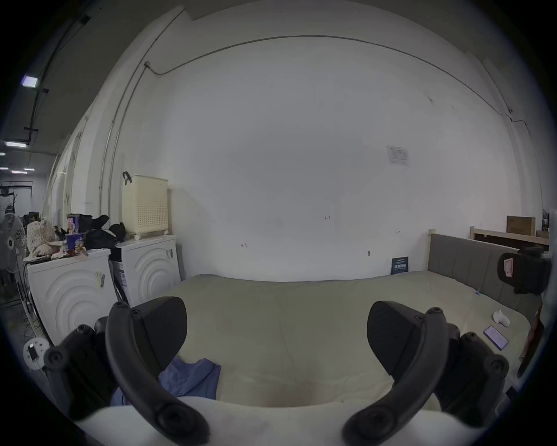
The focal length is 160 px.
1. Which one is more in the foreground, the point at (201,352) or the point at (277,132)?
point at (201,352)
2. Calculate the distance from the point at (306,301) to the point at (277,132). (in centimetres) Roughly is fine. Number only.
122
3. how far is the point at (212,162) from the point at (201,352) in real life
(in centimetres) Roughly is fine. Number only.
132
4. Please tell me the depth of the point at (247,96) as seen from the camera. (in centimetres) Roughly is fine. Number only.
120
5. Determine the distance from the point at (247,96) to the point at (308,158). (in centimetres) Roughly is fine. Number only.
84
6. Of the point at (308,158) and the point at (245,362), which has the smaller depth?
point at (245,362)
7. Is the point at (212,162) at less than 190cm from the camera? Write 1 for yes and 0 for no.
1
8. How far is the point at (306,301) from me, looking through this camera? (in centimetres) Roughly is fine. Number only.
85
